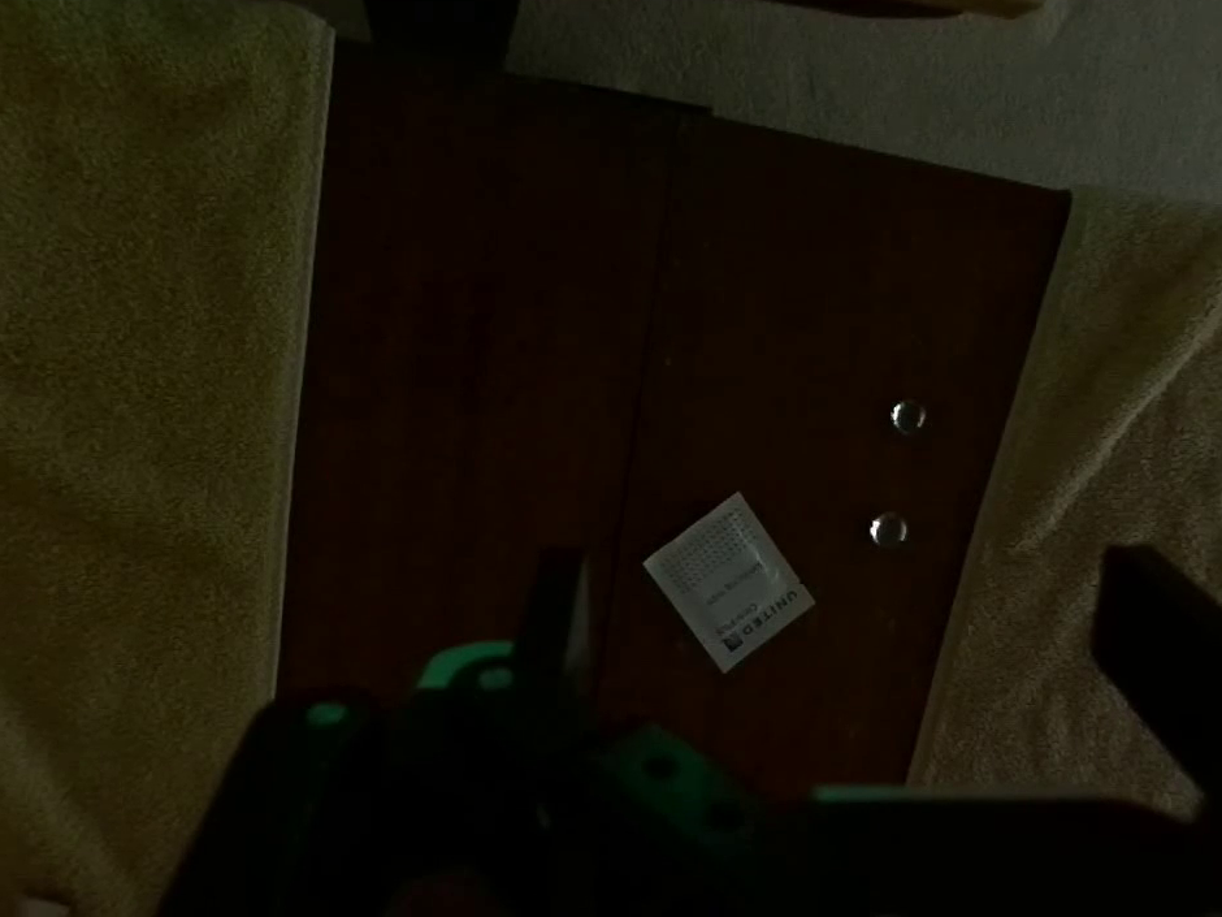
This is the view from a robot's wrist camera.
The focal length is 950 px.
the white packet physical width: 6.5 centimeters
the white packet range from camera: 51.4 centimeters
